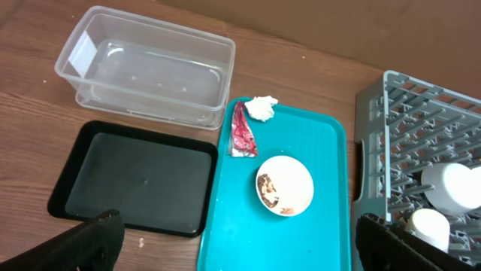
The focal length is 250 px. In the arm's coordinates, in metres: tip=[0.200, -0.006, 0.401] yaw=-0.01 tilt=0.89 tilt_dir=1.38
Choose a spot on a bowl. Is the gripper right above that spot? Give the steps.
Bowl: at (284, 184)
Going straight down, the gripper lands at: (194, 237)
Gap right in the image ≈ 0.179 m
Gap up in the image ≈ 0.106 m
Image right, in the arm's axes = (cos(yaw), sin(yaw)) = (cos(-0.01), sin(-0.01)) = (1.000, -0.010)
Image up, in the arm's axes = (-sin(yaw), cos(yaw)) = (0.010, 1.000)
Move = gap right × image right + gap up × image up = 0.179 × (1.000, -0.010) + 0.106 × (0.010, 1.000) = (0.180, 0.104) m
Target = tip + move = (0.200, -0.006) + (0.180, 0.104) = (0.380, 0.098) m
Length of the move = √(0.180² + 0.104²) = 0.208 m
Lined up (within 0.02 m)? 0.208 ≥ 0.02, so no
